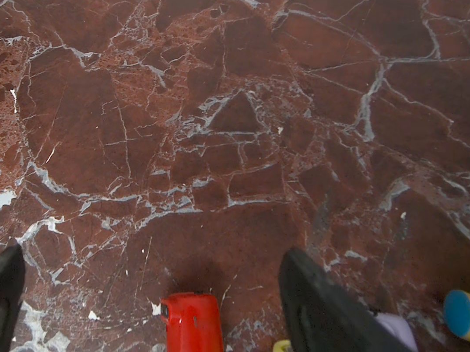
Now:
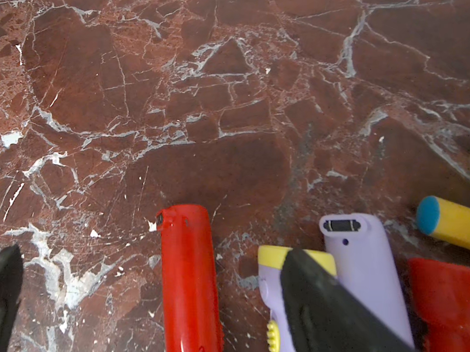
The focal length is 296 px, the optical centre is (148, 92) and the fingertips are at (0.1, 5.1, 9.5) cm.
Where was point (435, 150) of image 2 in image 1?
[461, 231]
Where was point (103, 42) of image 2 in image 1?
[103, 90]
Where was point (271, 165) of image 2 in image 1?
[284, 241]
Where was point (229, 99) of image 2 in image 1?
[239, 162]
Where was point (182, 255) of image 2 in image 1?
out of view
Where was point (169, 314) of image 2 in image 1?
out of view
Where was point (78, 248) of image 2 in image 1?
[75, 332]
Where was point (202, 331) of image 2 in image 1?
out of view
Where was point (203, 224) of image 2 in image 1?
[213, 321]
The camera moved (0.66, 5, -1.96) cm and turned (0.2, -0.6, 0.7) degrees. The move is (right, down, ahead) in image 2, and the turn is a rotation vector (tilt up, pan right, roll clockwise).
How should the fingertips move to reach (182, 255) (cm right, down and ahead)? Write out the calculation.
Match in image 1: out of view, so can't triangulate
Depth ≈ 19.7 cm
Right of the camera ≈ 2.3 cm
Down from the camera ≈ 10.2 cm
Offset = (right, down, depth) - fingertips = (2.3, 10.2, 19.7) - (0.1, 5.1, 9.5) = (2.2, 5.1, 10.2) cm
Would the fingertips close on that exact spot? no
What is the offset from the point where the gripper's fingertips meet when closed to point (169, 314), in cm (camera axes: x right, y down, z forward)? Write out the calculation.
Match in image 1: out of view, so can't triangulate
Depth ≈ 18.7 cm
Right of the camera ≈ 1.3 cm
Down from the camera ≈ 13.2 cm
Offset = (right, down, depth) - fingertips = (1.3, 13.2, 18.7) - (0.1, 5.1, 9.5) = (1.2, 8.1, 9.2) cm
Would the fingertips close on that exact spot? no
